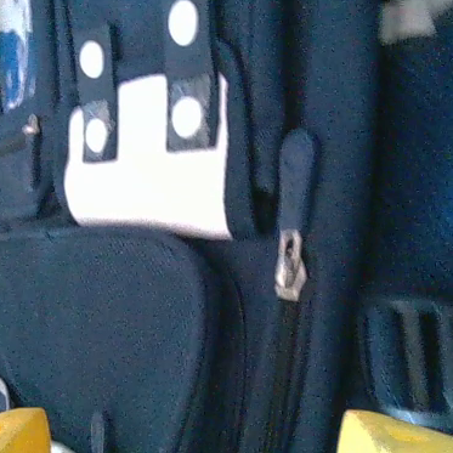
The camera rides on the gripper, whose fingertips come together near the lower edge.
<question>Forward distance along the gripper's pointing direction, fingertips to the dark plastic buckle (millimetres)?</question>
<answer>34</answer>
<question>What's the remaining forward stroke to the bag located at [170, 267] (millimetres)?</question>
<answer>88</answer>
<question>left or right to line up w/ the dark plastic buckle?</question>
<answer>right</answer>
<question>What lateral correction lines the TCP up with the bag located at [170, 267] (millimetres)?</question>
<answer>9 to the left</answer>
